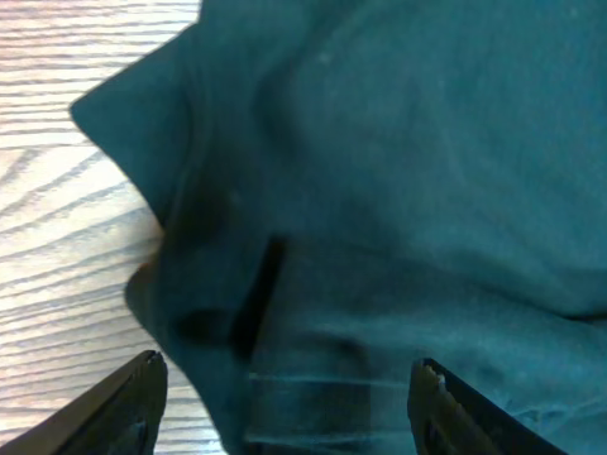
For the fingertips to be even with the fabric located at x=406, y=163, the arm must advance 11.6 centimeters.
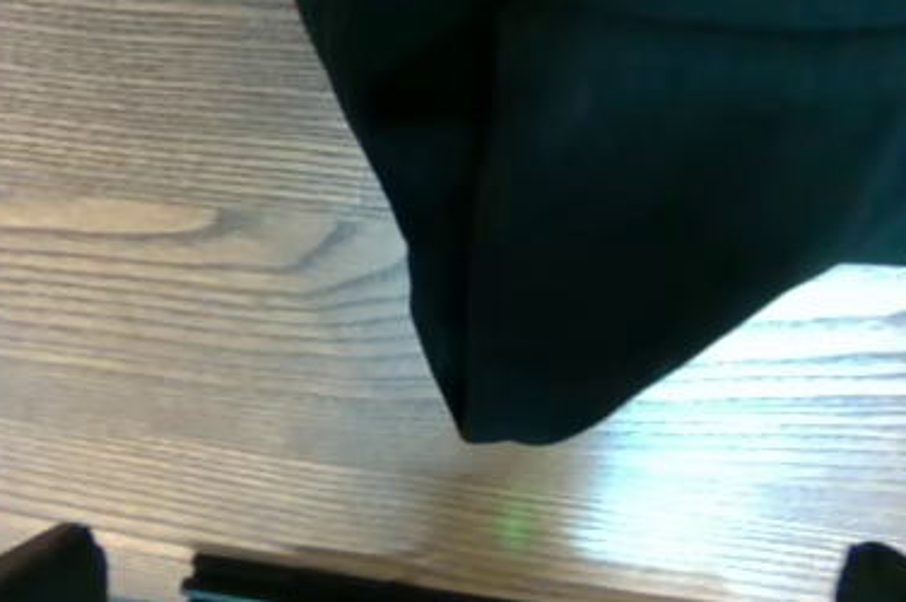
For the fingertips to be even with the fabric located at x=716, y=75, the arm must advance 11.5 centimeters.
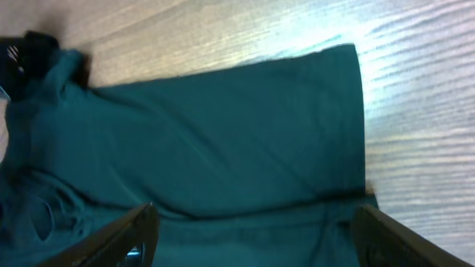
For the fingertips to be even with the fabric located at x=229, y=145, the arm must advance 20.9 centimeters.
